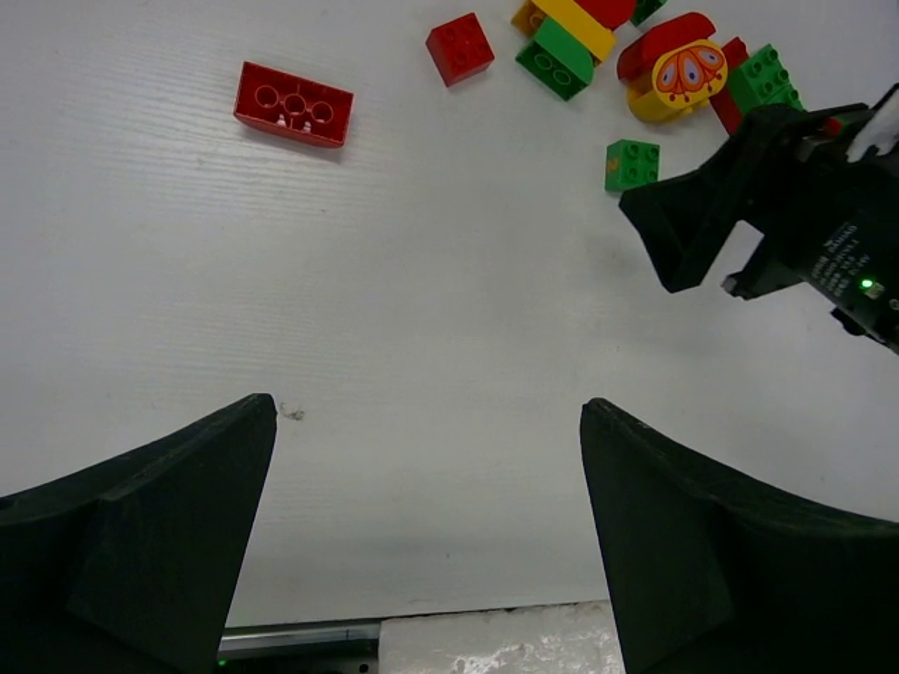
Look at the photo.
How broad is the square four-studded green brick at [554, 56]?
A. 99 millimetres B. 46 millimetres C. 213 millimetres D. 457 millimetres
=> B.
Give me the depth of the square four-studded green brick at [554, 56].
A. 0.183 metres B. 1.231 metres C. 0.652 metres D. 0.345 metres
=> D.
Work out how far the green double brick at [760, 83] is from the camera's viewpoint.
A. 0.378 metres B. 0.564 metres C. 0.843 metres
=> A.
